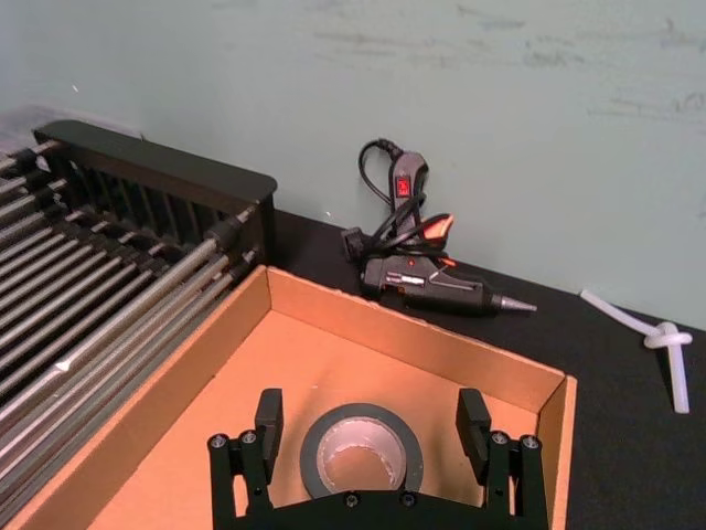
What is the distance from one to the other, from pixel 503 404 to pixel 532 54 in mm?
208

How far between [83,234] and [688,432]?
44.9 centimetres

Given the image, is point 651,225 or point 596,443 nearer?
point 596,443

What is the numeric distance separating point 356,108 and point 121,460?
266 millimetres

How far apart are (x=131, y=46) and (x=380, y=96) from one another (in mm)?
236

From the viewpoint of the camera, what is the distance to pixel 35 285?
0.311 m

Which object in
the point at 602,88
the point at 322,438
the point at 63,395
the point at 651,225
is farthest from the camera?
the point at 651,225

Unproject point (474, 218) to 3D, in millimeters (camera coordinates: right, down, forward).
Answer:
(91, -41, 333)

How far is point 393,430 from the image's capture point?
217 millimetres

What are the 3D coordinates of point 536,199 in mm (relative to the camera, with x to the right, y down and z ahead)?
(126, -50, 302)

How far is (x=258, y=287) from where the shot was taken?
28.8cm

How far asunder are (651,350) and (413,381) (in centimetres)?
17.0

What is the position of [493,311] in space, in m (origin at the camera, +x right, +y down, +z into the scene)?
(0.099, 0.029, 0.312)

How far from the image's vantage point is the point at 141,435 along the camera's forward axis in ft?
0.729

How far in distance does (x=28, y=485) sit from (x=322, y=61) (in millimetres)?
295

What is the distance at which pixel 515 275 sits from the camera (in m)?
0.351

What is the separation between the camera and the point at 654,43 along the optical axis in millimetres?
224

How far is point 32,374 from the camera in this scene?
0.852 ft

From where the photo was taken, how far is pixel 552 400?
0.241 m

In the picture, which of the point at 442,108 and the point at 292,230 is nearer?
the point at 442,108

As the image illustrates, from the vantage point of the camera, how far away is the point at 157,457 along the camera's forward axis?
9.10 inches

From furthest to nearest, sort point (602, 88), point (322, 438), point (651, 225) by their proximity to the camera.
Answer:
point (651, 225)
point (602, 88)
point (322, 438)
